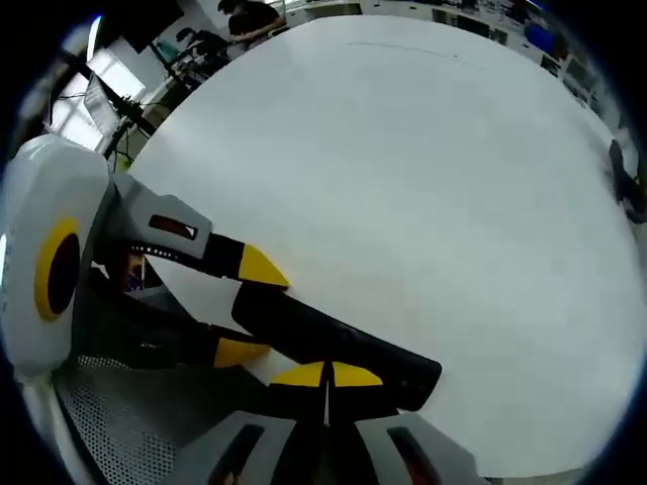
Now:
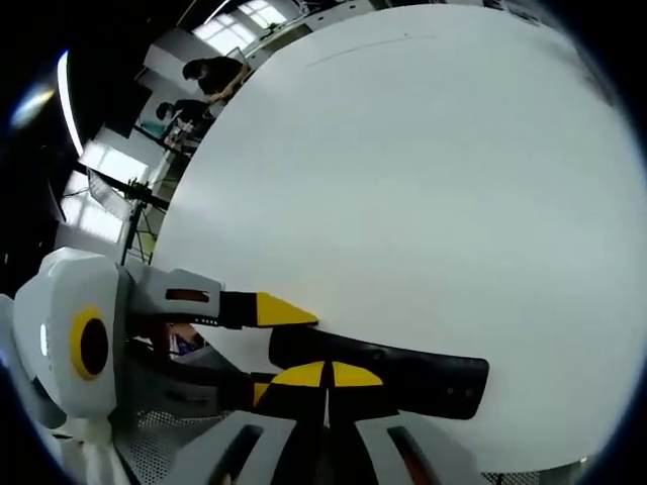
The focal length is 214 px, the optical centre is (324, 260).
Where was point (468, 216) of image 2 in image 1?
[456, 235]
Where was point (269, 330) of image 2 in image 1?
[239, 284]
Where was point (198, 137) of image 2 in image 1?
[206, 74]
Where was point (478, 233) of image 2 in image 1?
[460, 253]
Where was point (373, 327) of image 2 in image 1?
[344, 306]
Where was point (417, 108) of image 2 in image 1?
[441, 125]
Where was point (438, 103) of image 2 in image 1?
[462, 129]
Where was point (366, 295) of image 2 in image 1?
[344, 274]
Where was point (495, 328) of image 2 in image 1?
[453, 338]
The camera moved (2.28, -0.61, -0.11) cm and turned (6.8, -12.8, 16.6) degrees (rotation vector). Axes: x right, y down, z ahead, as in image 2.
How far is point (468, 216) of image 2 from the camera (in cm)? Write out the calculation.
Match in image 1: (456, 235)
Lens distortion: too large to triangulate
Depth by eye ≈ 11.6 cm
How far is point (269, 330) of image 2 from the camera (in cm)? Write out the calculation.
Match in image 1: (239, 284)
Lens distortion: too large to triangulate
Depth by eye ≈ 17.7 cm
